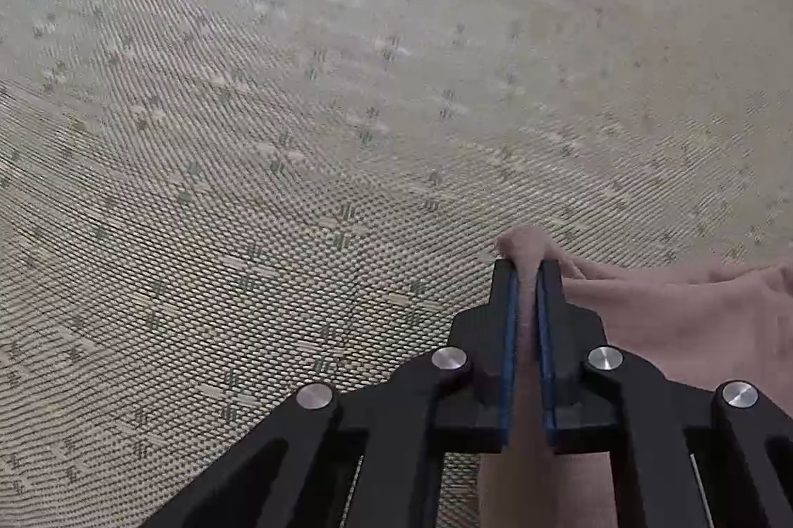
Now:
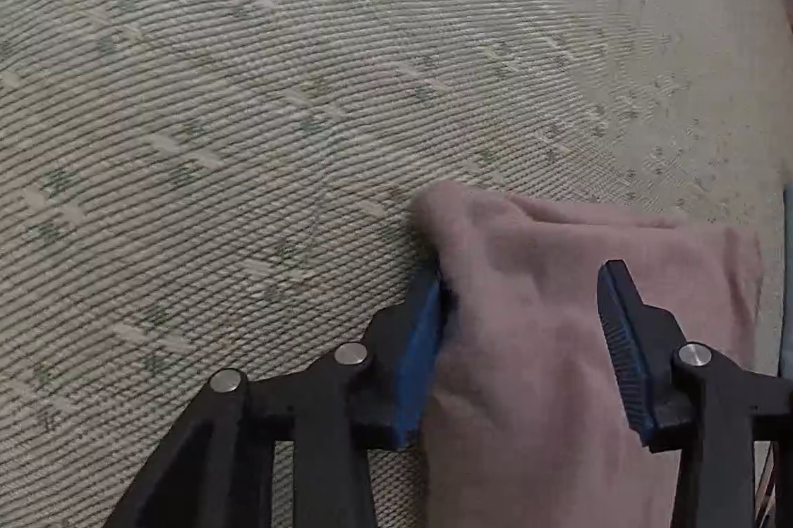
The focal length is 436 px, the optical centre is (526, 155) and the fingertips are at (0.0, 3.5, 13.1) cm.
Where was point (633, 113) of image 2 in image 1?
[659, 180]
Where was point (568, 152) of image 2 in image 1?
[588, 229]
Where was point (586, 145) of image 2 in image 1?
[607, 219]
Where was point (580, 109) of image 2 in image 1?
[594, 189]
